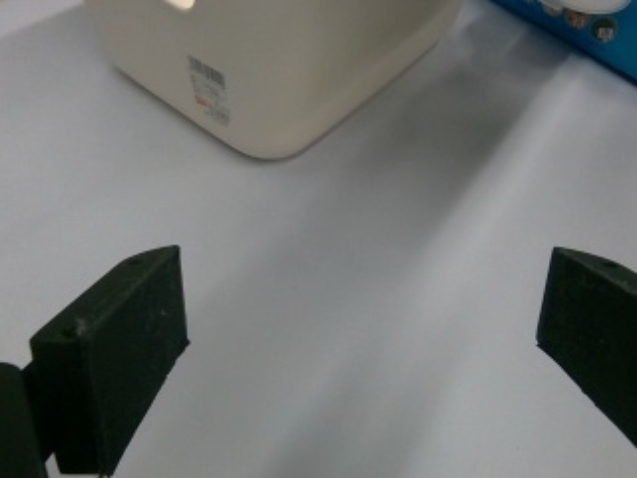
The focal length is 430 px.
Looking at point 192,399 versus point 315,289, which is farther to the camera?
point 315,289

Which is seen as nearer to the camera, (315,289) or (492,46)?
(315,289)

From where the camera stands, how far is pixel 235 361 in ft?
0.66

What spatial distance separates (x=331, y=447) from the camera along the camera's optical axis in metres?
0.18

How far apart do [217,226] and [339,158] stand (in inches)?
3.56

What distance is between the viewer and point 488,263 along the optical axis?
244 millimetres

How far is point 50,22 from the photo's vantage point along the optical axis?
325 mm

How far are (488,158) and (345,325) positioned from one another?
161mm

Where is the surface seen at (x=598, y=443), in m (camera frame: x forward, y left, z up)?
(0.195, -0.129, -0.094)

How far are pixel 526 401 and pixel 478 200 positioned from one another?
0.400 ft

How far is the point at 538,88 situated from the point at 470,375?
252 mm

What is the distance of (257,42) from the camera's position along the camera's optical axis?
0.643 ft

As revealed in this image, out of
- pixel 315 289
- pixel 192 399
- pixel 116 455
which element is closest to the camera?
pixel 116 455

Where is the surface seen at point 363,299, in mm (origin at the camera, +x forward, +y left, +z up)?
(224, -23, -32)

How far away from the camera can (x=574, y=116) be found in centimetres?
32.6

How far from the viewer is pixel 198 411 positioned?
0.19 metres

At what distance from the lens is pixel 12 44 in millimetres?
306

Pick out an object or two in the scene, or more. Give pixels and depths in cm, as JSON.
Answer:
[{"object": "barcode label", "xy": [210, 88], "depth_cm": 23.6}]
